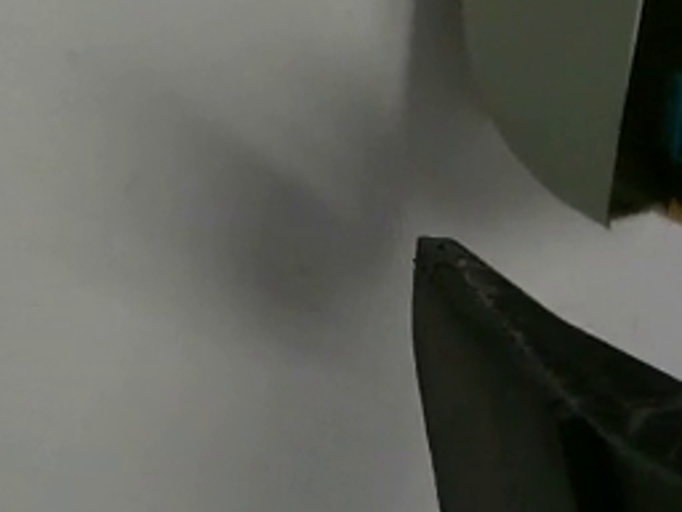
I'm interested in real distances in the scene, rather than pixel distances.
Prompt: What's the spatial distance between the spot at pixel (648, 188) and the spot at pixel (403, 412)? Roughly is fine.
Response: around 16 cm

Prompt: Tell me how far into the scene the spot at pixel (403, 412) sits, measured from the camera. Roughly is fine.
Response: around 50 cm

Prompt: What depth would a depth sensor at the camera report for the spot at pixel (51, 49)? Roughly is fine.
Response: around 30 cm

